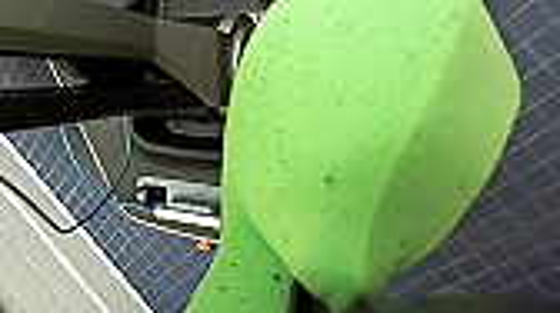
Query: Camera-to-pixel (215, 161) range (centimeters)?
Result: The camera is 42.8cm from pixel (215, 161).
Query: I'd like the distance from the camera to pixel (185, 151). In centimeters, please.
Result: Looks like 40.9cm.
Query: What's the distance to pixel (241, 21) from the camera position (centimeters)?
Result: Estimated at 32.0cm.
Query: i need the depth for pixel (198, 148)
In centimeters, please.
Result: About 41.4cm.
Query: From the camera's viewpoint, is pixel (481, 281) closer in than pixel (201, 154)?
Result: no
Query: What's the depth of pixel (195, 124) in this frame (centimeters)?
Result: Maybe 46.6cm.
